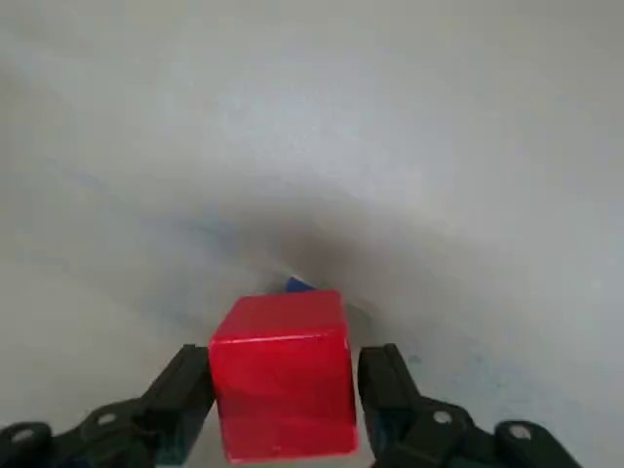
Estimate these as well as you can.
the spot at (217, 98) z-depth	8.6 in
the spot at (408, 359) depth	9.4 in
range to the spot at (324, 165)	8.8 in
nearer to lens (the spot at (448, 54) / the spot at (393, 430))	the spot at (393, 430)
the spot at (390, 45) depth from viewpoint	8.4 in
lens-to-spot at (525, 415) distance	9.5 in
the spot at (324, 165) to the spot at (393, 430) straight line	6.1 in
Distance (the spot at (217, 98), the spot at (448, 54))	5.3 in
